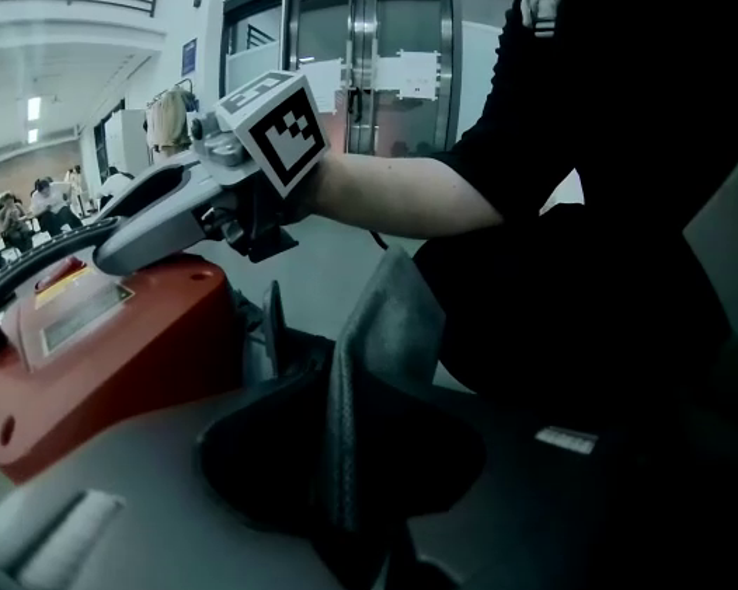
1. The point at (442, 143) is how far from the camera?
about 1524mm
2. The point at (183, 145) is how far from the camera?
about 1345mm
3. The point at (268, 307) is how far from the camera?
about 99mm
